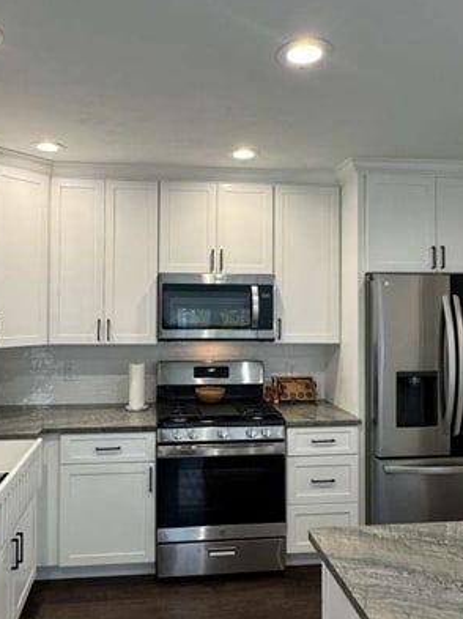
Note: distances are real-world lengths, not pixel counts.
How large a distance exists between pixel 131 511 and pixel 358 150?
7.93 ft

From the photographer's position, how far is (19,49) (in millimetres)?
1702

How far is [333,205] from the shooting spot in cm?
346

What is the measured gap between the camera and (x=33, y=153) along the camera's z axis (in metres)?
2.96

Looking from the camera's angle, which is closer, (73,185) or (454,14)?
(454,14)

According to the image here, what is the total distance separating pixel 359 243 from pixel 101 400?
199 cm

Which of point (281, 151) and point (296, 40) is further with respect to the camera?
point (281, 151)

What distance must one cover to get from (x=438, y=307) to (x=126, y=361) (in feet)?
6.65

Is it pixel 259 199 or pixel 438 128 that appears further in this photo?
pixel 259 199

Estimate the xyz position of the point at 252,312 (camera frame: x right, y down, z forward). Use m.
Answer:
(0.13, 0.01, 3.28)

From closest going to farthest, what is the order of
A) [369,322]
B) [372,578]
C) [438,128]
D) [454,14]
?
[372,578]
[454,14]
[438,128]
[369,322]

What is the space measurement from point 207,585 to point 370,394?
56.4 inches

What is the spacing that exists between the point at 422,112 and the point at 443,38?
71cm

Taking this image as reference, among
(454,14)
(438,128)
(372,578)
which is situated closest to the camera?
(372,578)

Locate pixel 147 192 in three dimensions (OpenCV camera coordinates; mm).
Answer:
(-545, -751, 3271)

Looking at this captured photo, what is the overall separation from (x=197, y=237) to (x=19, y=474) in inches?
68.2

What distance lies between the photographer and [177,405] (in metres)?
3.45

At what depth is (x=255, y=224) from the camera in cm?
338

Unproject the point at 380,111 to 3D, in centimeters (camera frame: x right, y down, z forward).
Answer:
(66, -89, 234)

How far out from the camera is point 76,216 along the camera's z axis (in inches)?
126

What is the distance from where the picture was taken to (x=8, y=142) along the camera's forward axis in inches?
107

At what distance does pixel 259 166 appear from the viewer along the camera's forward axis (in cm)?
326

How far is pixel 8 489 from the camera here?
2.16 metres
